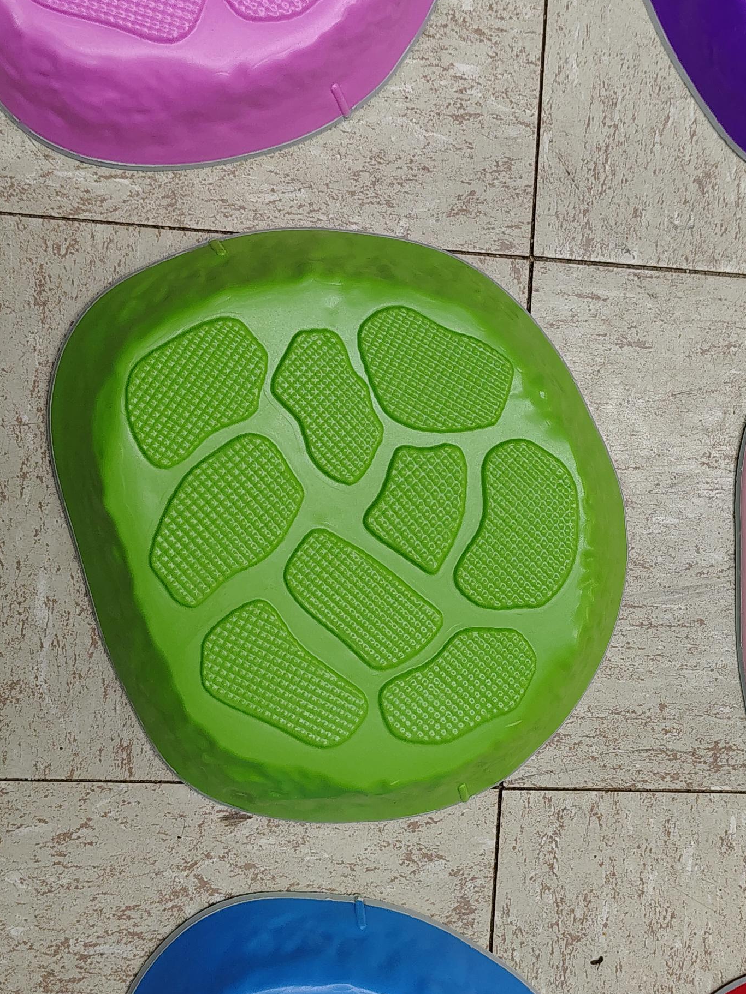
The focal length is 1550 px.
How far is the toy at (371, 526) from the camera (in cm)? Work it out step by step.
Edge pixels: (337, 230), (337, 821)
Physical size ≈ 32.1 cm
Apparent size = 821 - 230 = 591 px
Distance = focal length · physical size / apparent size = 1550 · 32.1 / 591 = 84.2 cm
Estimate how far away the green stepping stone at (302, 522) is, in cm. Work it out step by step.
Edge pixels: (335, 230), (335, 818)
Physical size ≈ 32.0 cm
Apparent size = 818 - 230 = 588 px
Distance = focal length · physical size / apparent size = 1550 · 32.0 / 588 = 84.4 cm
